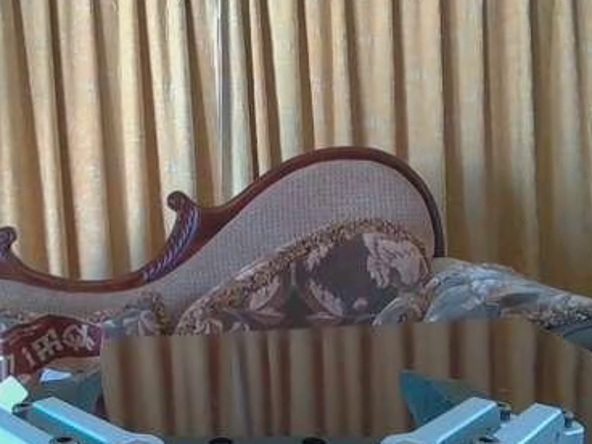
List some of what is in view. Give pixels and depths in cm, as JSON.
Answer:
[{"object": "wrapper", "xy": [12, 346], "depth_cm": 56.2}]

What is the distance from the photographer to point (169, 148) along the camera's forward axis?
95.90 inches

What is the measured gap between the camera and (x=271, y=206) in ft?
6.385

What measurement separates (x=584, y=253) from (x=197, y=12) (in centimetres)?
181.3

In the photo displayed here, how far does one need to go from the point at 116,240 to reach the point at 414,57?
4.528 ft

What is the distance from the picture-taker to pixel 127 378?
0.597 meters

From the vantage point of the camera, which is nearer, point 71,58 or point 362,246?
point 362,246

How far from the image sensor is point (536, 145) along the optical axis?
8.554 ft

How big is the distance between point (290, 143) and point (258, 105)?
0.199 meters

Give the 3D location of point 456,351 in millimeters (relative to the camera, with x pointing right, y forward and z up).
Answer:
(168, 691, -138)

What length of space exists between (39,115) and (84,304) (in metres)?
0.945

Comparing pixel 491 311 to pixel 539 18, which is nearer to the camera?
pixel 491 311

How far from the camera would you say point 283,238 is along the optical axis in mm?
1895

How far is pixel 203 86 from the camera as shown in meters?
2.443

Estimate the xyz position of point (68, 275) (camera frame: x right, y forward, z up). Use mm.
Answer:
(-911, 2431, -215)

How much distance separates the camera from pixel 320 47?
8.281ft

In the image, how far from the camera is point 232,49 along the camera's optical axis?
2.453 m
